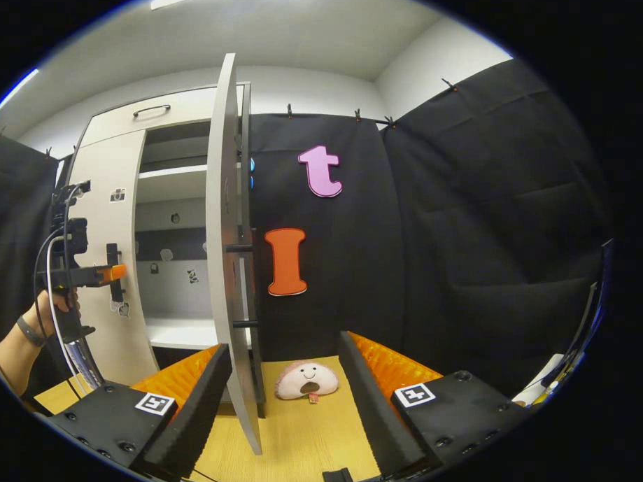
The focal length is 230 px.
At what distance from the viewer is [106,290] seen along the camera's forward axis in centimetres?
18.2

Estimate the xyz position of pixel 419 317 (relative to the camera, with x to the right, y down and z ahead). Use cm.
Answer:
(28.4, 23.5, 55.1)

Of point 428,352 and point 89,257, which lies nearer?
point 89,257

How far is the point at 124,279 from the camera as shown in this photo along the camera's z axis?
0.194 meters

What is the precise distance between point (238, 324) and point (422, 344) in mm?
599

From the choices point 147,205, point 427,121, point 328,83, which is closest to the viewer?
point 147,205

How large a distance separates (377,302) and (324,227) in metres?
0.265

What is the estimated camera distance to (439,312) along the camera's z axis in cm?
49.9

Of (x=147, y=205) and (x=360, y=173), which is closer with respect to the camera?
(x=147, y=205)

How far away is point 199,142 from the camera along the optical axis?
1.001ft

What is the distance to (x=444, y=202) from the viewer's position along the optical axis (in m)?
0.490

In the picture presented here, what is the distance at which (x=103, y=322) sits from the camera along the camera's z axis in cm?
17.4

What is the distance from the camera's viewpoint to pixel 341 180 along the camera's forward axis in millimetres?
567

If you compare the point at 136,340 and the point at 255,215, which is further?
the point at 255,215

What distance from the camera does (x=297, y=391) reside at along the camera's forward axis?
0.324 metres

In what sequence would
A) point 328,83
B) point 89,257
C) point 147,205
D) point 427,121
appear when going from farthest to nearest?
point 328,83
point 427,121
point 147,205
point 89,257

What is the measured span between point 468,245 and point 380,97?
0.891 m

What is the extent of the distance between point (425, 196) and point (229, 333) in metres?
0.582

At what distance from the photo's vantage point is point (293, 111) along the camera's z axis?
2.240 feet

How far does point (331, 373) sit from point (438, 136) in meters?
0.661

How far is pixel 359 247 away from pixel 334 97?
72.4cm

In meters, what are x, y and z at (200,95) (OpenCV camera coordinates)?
(-0.166, -0.256, 0.231)

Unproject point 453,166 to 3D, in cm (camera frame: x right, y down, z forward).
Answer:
(32.7, -20.1, 44.4)
